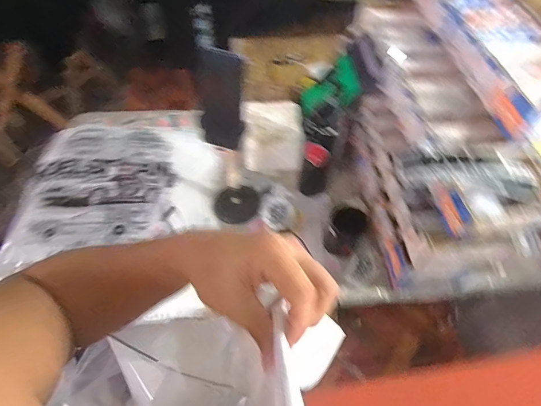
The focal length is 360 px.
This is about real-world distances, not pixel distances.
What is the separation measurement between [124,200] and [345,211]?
1.677 ft

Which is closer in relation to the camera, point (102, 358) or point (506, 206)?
point (506, 206)

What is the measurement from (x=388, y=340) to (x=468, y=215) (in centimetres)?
110.6

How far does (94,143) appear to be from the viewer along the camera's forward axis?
975mm

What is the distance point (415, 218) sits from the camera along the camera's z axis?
24.04 inches

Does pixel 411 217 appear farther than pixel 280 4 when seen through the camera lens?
No

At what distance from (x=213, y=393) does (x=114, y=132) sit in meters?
0.723

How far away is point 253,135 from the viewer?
0.884m

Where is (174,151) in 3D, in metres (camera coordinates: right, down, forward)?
(-0.264, -0.144, 1.020)

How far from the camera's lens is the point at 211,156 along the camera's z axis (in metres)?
1.011

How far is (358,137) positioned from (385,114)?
0.263ft

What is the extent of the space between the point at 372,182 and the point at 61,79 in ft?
5.678

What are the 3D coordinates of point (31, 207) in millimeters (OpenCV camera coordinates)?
(-546, 10, 871)

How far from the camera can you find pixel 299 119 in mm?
959

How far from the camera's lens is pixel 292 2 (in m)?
1.543

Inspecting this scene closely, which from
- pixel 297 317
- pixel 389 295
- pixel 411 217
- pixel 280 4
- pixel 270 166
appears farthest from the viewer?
pixel 280 4

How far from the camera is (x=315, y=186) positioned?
882 mm

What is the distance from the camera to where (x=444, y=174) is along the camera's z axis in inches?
21.10

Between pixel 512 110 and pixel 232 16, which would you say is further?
pixel 232 16

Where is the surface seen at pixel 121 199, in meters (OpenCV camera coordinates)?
(-0.345, -0.008, 0.864)

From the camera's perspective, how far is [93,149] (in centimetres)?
96.5

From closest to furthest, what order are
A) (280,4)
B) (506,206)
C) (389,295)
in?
(506,206), (389,295), (280,4)

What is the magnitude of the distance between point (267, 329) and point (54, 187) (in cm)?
82.9
